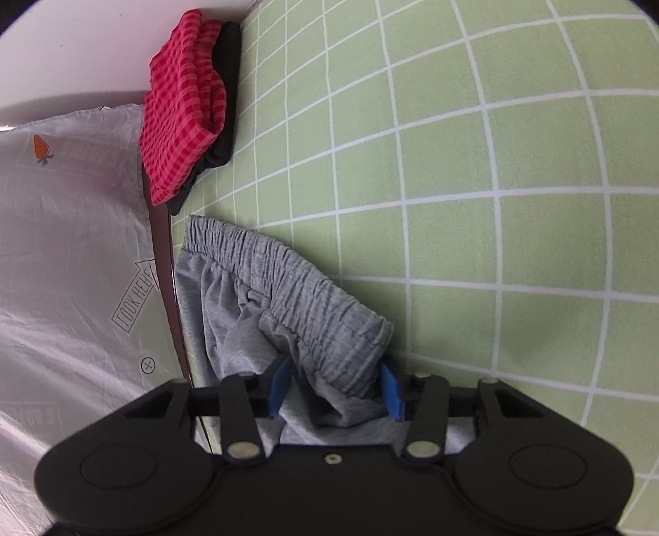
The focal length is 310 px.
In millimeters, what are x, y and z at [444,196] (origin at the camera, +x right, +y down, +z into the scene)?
(52, -44, 136)

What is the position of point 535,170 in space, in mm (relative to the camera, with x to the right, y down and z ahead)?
(83, -49, 102)

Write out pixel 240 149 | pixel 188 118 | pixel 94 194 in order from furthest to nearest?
pixel 94 194
pixel 240 149
pixel 188 118

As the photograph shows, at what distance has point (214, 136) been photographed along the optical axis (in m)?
0.238

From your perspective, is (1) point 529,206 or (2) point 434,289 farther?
(2) point 434,289

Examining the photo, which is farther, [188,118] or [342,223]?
[188,118]

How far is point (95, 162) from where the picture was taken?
405mm

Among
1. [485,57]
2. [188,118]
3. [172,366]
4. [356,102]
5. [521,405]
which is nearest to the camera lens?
[521,405]

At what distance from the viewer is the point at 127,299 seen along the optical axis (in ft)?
1.497

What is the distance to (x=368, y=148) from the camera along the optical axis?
0.164 metres

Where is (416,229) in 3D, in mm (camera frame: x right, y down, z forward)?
(41, -30, 151)

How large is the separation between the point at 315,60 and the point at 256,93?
0.287 feet

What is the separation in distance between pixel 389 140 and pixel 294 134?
0.091 metres

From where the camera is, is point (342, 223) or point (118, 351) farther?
point (118, 351)

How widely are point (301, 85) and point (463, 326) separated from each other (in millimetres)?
202

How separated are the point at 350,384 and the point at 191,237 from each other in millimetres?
275

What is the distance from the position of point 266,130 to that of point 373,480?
0.861 ft

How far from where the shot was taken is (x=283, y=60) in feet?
0.681

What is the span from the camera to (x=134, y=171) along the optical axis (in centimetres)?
46.6

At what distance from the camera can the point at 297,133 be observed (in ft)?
0.680

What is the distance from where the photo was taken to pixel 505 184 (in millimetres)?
113

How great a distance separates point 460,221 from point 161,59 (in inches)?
16.00

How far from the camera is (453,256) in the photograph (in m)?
0.138
